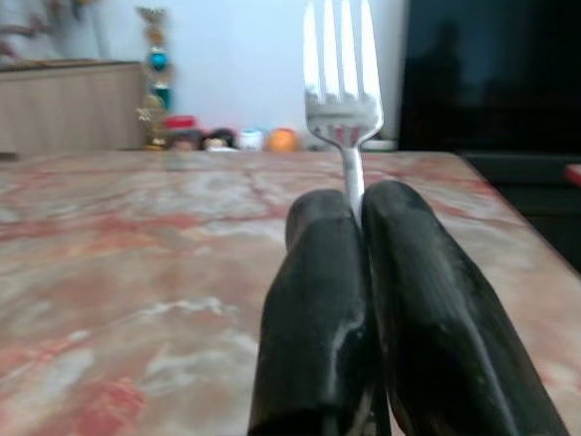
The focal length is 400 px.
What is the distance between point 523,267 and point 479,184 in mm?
260

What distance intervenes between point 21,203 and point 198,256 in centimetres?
34.7

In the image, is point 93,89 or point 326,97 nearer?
point 326,97

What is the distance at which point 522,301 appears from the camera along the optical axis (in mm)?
323

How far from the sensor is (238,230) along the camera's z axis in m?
0.464

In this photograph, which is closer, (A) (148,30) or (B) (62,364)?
(B) (62,364)

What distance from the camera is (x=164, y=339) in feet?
0.966

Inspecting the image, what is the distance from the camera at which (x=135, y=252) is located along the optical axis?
422 millimetres

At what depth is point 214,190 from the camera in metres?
0.603

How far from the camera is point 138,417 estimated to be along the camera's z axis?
0.766 ft

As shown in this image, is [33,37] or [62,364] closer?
[62,364]

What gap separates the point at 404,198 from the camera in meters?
0.083

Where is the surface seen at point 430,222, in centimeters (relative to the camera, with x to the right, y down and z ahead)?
(2.6, 0.1, 7.5)

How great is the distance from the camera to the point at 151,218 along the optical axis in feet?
1.670

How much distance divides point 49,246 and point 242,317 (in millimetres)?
268

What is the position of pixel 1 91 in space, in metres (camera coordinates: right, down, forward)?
(-0.610, -0.267, 0.854)

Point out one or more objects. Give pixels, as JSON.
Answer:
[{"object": "dark screen", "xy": [511, 67]}]

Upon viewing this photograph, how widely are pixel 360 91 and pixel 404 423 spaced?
0.283ft
